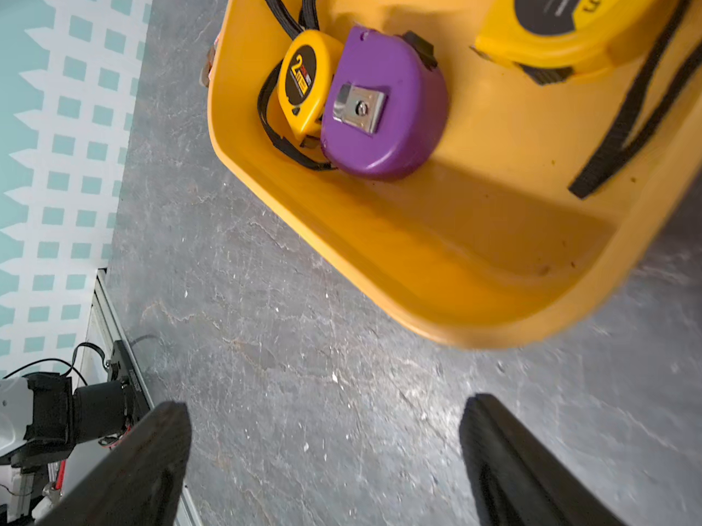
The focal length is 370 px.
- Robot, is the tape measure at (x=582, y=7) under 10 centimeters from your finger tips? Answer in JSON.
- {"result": false}
